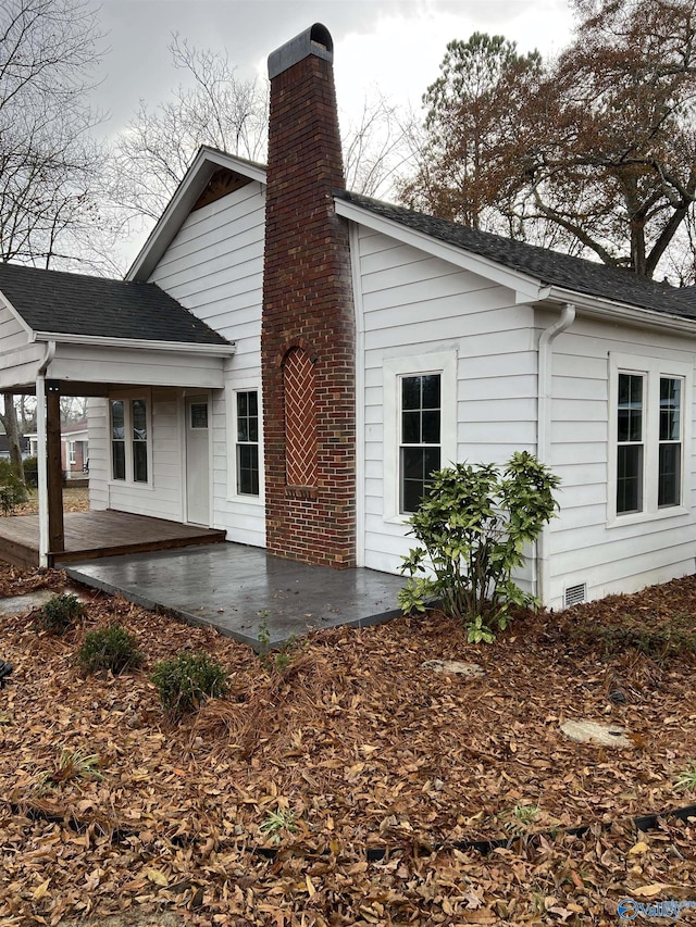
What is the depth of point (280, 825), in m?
2.928
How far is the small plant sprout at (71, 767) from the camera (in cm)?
342.0
